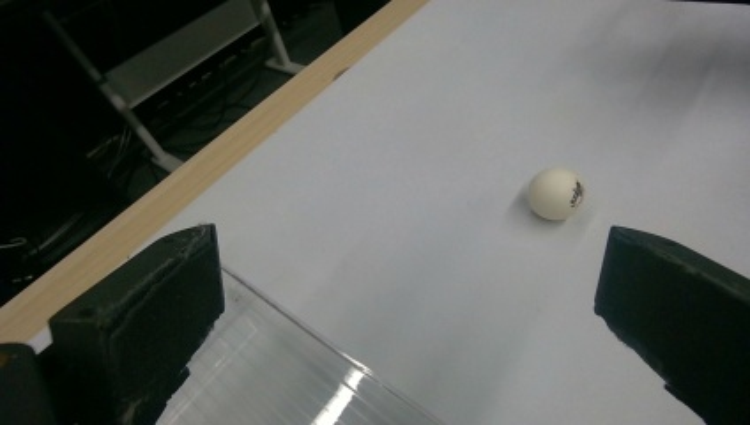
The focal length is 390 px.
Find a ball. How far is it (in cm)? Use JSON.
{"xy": [556, 193], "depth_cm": 27.7}
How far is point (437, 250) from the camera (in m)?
0.308
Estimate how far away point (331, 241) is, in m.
0.334
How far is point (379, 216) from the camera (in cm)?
34.1
